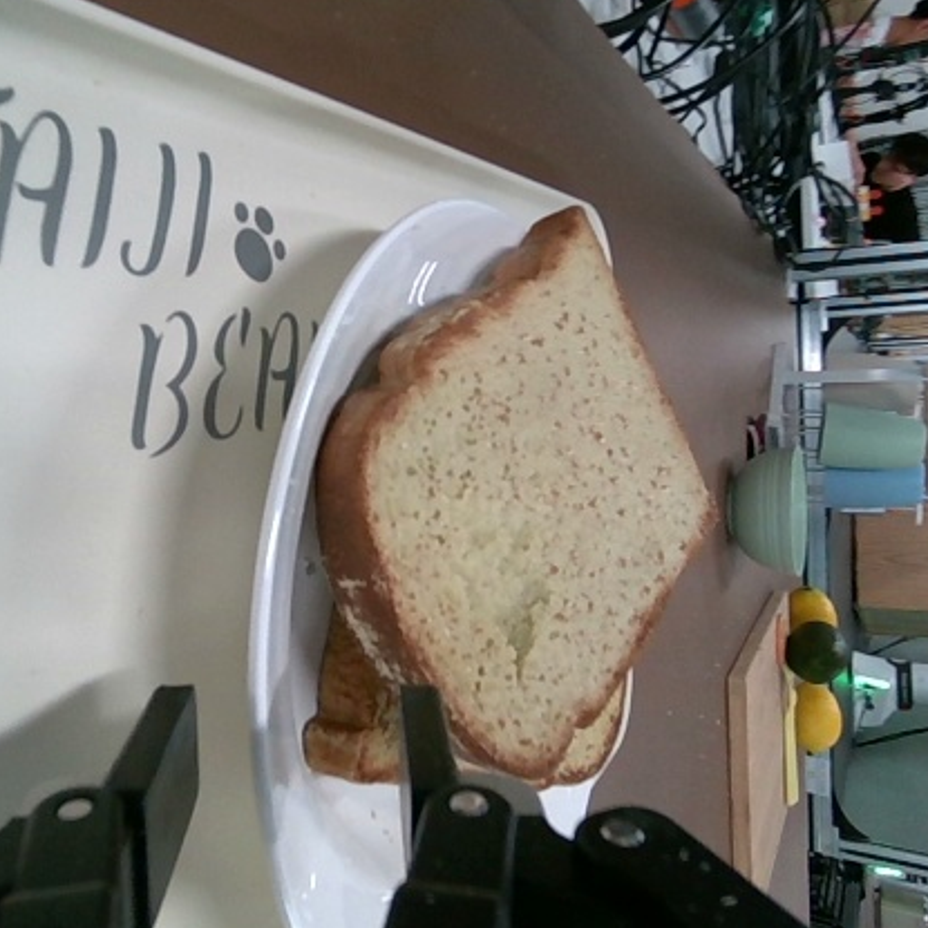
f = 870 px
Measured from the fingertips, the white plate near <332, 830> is 7 cm away.
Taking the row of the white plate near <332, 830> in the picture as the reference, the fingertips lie above it.
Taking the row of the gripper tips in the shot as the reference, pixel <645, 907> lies below it.
